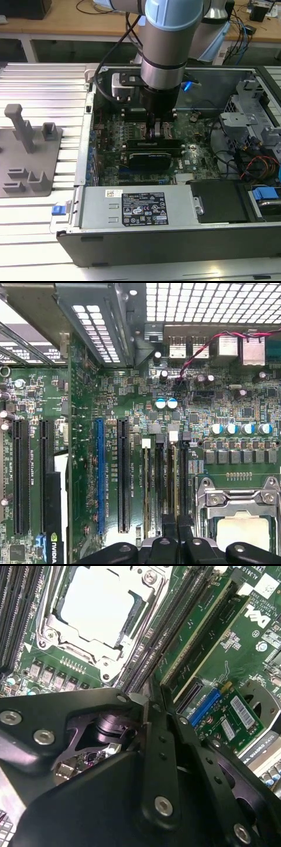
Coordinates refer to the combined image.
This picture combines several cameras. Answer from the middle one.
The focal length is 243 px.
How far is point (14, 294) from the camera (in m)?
0.093
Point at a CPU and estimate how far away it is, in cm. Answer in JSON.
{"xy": [244, 533], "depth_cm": 19.5}
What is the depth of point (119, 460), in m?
0.195
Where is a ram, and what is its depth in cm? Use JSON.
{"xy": [172, 478], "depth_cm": 19.6}
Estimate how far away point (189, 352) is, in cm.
19.2
